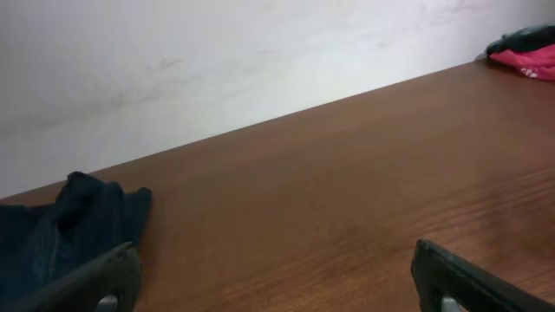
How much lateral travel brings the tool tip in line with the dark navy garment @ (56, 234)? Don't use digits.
Left: eight inches.

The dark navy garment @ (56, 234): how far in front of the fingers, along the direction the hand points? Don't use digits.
Five inches.

